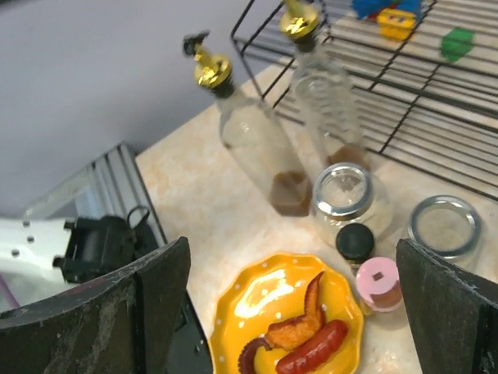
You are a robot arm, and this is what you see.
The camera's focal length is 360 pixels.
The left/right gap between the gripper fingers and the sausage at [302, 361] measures 5 mm right.
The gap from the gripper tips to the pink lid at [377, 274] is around 215 mm.
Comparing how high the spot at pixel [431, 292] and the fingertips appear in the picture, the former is lower.
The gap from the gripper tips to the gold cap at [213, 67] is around 218 mm.
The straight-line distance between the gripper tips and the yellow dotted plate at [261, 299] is 341 mm.
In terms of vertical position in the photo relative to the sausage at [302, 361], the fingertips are further up.
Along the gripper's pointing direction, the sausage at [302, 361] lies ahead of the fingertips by 35 mm.
